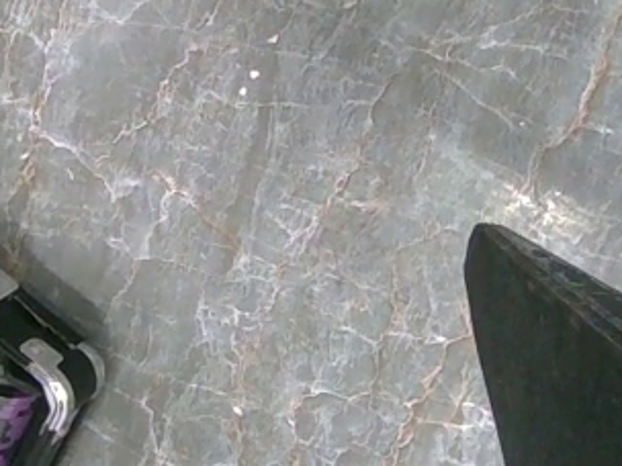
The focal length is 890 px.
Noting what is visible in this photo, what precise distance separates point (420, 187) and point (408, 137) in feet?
0.052

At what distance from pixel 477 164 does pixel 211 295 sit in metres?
0.105

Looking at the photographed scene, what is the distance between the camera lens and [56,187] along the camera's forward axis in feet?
1.081

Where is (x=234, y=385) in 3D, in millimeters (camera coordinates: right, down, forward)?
(-28, 54, 324)

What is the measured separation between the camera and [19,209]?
33.8cm

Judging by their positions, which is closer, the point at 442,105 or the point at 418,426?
the point at 442,105

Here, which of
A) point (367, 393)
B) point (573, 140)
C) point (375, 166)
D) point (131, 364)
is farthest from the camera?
point (131, 364)

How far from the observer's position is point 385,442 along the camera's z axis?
0.309 meters

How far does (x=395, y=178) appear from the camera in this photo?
0.930ft

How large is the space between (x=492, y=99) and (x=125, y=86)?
0.127 metres

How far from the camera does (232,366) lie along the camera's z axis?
1.059 ft

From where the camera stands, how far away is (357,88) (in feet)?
0.920

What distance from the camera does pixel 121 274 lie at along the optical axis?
1.081 ft

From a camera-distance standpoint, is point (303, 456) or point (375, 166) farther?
point (303, 456)

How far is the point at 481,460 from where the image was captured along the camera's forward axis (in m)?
0.299

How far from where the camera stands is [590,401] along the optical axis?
0.106 meters

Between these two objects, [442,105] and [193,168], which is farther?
[193,168]

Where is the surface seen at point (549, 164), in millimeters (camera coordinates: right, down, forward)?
(69, -21, 267)

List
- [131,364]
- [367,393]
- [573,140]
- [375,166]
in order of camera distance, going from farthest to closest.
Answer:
[131,364] → [367,393] → [375,166] → [573,140]

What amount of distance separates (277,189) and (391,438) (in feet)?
0.300

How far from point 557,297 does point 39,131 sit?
9.99 inches

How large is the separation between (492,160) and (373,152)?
0.037 metres

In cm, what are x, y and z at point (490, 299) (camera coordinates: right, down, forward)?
(2.7, 1.0, 14.1)
